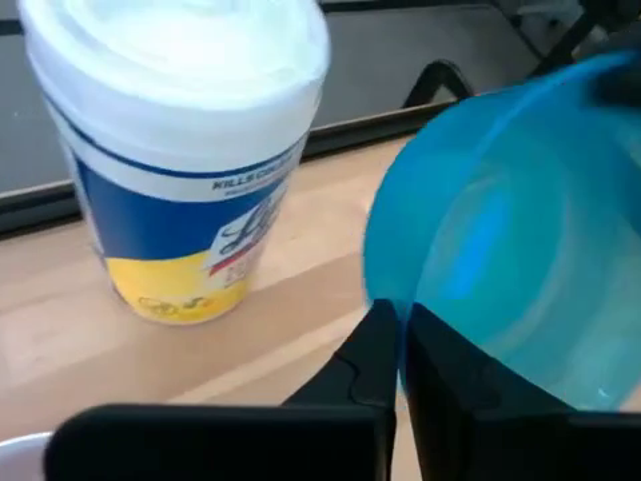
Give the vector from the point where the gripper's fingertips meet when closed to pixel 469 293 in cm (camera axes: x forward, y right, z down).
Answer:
(4.7, 3.6, -0.1)

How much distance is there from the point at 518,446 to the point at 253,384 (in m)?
0.281

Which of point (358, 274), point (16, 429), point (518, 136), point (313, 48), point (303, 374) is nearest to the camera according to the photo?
point (518, 136)

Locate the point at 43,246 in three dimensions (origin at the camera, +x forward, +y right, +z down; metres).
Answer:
(0.312, -0.190, 0.004)

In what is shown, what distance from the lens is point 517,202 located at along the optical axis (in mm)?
151

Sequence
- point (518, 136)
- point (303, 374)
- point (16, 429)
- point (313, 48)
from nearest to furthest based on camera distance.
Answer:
point (518, 136)
point (313, 48)
point (16, 429)
point (303, 374)

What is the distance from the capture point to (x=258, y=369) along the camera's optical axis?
310 mm

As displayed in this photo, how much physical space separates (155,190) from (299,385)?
0.195 m

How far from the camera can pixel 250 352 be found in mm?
314

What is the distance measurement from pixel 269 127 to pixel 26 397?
23.1 centimetres

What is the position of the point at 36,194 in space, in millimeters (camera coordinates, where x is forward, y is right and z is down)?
(317, -197, -32)

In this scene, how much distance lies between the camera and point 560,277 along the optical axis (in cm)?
16.2

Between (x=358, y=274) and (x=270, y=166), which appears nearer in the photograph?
(x=270, y=166)

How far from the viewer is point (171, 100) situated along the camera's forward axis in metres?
0.138

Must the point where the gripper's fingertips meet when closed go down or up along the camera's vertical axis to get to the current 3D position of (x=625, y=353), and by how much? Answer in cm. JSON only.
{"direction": "down", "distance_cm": 2.2}

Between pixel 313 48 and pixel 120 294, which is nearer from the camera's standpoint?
pixel 313 48

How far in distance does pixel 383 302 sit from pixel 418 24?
2444 millimetres

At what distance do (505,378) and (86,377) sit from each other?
0.284 metres

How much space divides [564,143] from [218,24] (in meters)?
0.129

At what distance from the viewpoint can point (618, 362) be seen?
5.89 inches

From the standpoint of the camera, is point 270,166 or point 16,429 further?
point 16,429

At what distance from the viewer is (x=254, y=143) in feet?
0.520

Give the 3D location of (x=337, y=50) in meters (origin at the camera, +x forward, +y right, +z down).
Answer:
(1.899, 0.077, -0.834)

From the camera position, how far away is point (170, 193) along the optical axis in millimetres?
169

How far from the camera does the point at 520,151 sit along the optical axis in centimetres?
14.0

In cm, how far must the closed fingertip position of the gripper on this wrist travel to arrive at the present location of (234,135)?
8.5

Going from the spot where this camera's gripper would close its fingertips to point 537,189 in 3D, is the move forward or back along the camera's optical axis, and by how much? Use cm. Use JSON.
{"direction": "forward", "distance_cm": 4.2}
